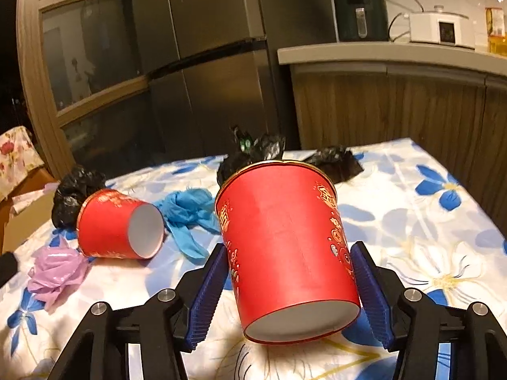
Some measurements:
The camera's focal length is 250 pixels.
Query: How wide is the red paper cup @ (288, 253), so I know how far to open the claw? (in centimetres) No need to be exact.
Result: about 6 cm
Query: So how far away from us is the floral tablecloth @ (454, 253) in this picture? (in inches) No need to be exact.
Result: about 7 in
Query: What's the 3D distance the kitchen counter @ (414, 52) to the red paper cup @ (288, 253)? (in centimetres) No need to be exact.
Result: about 66 cm
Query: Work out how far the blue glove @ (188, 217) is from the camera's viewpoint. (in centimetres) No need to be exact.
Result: about 23 cm
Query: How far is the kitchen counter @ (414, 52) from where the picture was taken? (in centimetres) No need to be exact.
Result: about 52 cm
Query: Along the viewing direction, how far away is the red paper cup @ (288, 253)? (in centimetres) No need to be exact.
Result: about 10 cm
